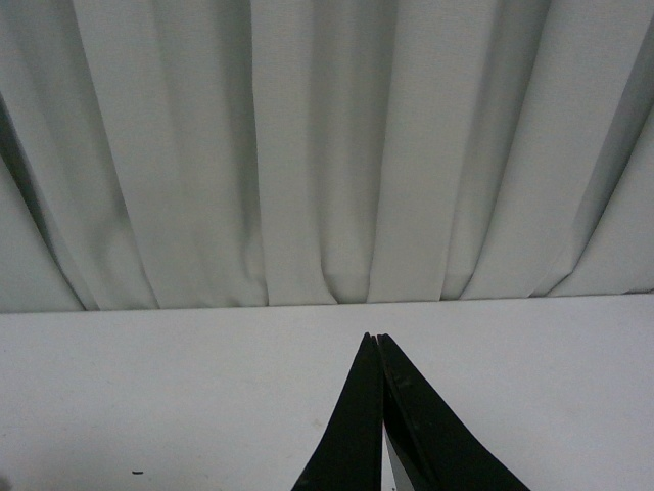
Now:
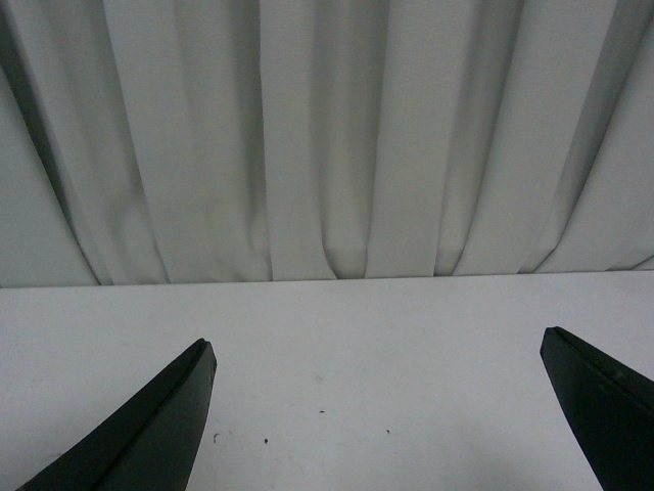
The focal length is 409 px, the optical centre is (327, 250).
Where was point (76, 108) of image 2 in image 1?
[49, 129]
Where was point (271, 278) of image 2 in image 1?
[267, 303]
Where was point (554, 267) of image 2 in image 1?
[569, 291]
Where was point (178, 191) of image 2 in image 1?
[164, 216]
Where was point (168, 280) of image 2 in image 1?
[157, 305]
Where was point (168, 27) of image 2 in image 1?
[147, 40]
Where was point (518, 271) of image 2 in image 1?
[530, 295]
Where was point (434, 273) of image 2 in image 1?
[441, 297]
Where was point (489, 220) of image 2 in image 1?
[502, 244]
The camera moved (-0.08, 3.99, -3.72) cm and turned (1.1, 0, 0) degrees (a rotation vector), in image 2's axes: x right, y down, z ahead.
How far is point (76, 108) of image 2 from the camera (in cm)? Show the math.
Same point in image 1: (49, 129)
Lens distortion: small
Without the rotation = (49, 129) rotated by (-1.1, 0, 0) degrees = (51, 137)
Parallax in y = 137 − 108 = 29 px
Pixels from centre = 137 − 250 = -113 px
Depth = (focal length × move down − pixels from centre × move ahead) ÷ parallax = (409 × 3.99 − (-113) × (-3.72)) ÷ 29 = (1631.91 − 420.36) ÷ 29 = 1211.55 ÷ 29 = 41.8 cm
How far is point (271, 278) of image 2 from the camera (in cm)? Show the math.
Same point in image 1: (267, 303)
Lens distortion: small
Without the rotation = (267, 303) rotated by (-1.1, 0, 0) degrees = (267, 311)
Parallax in y = 311 − 278 = 33 px
Pixels from centre = 311 − 250 = 61 px
Depth = (focal length × move down − pixels from centre × move ahead) ÷ parallax = (409 × 3.99 − 61 × (-3.72)) ÷ 33 = (1631.91 − (-226.92)) ÷ 33 = 1858.83 ÷ 33 = 56.3 cm
